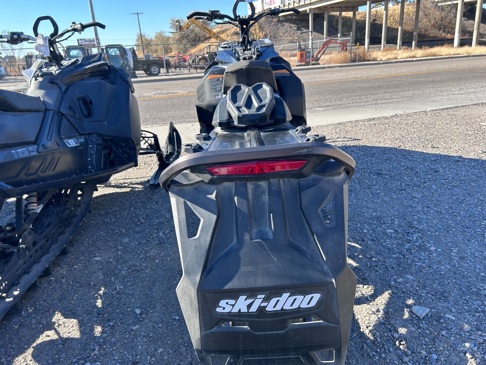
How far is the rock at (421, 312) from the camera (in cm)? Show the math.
Opposite edges: (412, 306), (425, 316)
True span ≈ 10.3 cm
Apparent span = sqrt((425 - 412)^2 + (316 - 306)^2) = 16 px
Focal length ≈ 350 px
Depth = focal length * true span / apparent span = 350 * 10.3 / 16 = 225.3 cm
